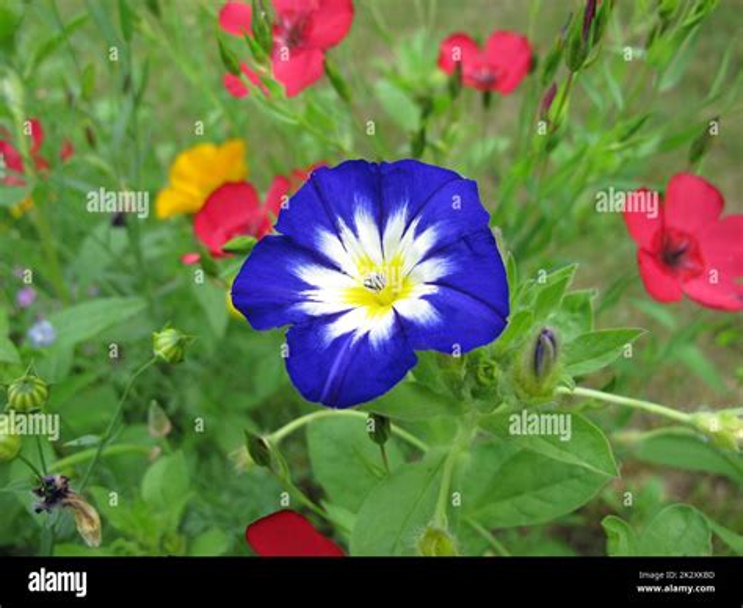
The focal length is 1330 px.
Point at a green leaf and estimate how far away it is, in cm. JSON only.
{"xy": [522, 486], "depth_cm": 22.7}
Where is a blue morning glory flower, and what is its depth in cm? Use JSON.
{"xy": [373, 276], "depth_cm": 20.6}
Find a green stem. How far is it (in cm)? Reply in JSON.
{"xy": [337, 412], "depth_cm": 22.8}
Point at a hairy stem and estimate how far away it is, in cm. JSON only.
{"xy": [627, 403], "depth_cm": 20.2}
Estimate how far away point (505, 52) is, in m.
0.294
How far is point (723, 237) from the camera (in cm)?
24.5
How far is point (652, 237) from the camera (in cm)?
24.0
